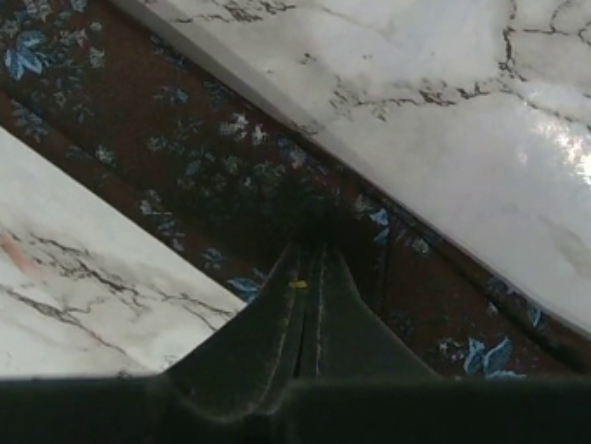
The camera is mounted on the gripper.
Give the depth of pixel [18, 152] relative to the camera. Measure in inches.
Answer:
6.3in.
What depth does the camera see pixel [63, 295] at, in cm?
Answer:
18.5cm.
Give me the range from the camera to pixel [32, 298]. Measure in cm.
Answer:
18.8cm.
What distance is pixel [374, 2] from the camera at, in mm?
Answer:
123mm.
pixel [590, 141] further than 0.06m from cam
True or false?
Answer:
True.
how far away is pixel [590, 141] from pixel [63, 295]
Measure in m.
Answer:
0.135m.
